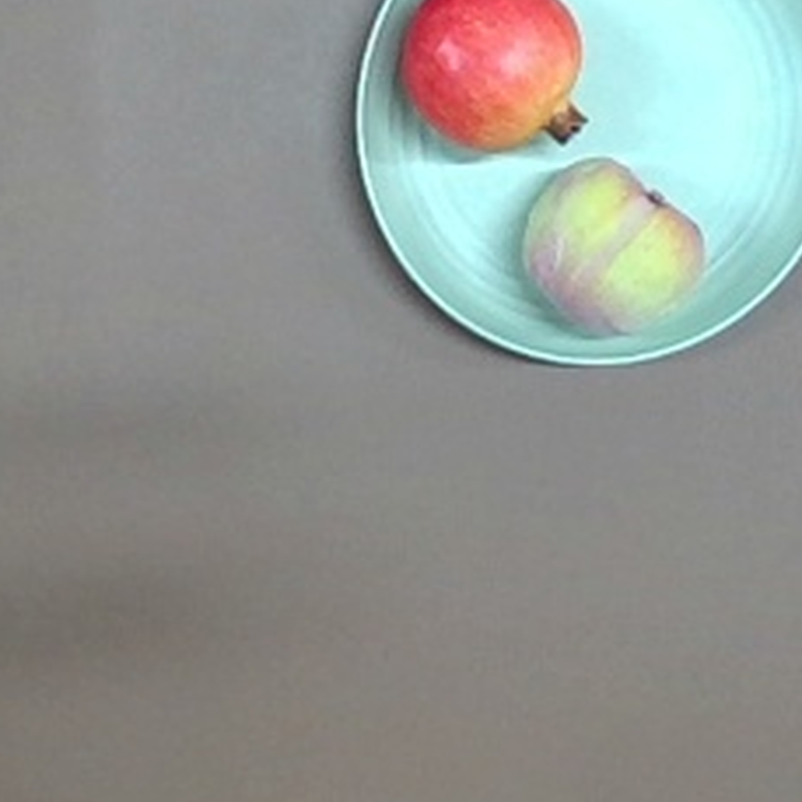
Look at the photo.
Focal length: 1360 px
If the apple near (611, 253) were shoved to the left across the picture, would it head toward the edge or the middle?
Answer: The middle.
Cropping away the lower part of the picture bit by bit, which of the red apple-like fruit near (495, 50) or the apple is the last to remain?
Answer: The red apple-like fruit.
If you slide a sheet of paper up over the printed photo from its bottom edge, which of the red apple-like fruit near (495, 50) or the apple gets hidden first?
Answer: The apple.
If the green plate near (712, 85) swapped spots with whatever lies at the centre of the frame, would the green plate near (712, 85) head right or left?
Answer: Left.
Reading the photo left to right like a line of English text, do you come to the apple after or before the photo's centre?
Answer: After.
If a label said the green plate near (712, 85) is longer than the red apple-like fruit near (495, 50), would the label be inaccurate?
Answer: No.
